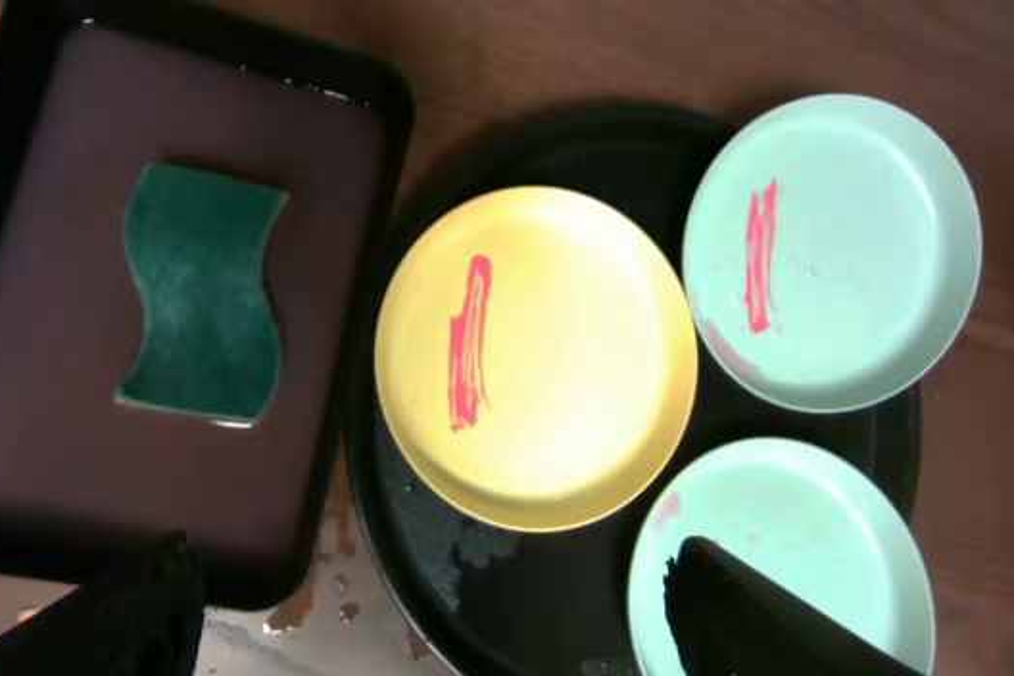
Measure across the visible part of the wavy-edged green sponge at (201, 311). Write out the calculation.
Actual size ≈ 11.5 cm
Edges: (197, 414), (208, 172)
Size in the image = √((208 − 197)² + (414 − 172)²) = 242 px
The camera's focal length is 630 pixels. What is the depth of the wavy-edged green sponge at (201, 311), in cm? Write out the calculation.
Distance from the camera = focal length × actual size / size in the image = 630 × 11.5 / 242 = 29.9 cm
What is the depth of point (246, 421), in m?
0.298
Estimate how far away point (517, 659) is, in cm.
34.0
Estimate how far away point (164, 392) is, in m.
0.286
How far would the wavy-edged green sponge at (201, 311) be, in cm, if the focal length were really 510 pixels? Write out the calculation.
Distance from the camera = focal length × actual size / size in the image = 510 × 11.5 / 242 = 24.2 cm
